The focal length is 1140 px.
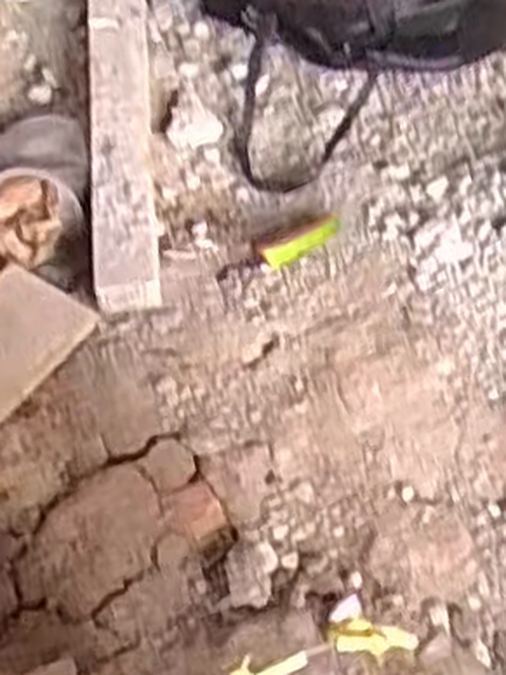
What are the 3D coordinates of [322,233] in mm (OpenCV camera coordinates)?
(63, -93, 1023)

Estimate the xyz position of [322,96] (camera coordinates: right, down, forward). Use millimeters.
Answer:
(69, -238, 1131)

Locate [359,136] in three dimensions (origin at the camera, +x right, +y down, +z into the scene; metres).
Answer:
(0.102, -0.193, 1.092)

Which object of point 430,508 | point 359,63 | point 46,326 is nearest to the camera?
point 430,508

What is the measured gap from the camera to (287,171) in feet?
3.633

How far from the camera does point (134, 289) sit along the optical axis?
3.177 ft

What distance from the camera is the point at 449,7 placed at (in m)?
1.070

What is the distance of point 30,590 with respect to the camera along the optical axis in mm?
818

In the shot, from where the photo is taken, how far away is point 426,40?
109.7cm

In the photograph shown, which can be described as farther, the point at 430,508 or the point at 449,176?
the point at 449,176

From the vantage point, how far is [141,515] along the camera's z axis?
2.843 ft

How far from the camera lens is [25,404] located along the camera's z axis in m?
0.927

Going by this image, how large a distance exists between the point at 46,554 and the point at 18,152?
0.405m

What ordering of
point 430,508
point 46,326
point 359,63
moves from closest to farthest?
point 430,508 < point 46,326 < point 359,63

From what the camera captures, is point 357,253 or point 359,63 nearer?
point 357,253

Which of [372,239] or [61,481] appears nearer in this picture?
[61,481]

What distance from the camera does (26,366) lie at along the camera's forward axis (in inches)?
37.10

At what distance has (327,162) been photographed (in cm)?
108.2

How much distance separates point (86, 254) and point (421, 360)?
31.0cm

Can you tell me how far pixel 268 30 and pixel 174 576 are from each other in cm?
57.3

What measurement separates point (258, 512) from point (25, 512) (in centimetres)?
17.4

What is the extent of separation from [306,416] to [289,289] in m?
0.125

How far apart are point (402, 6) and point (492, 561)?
1.716 ft
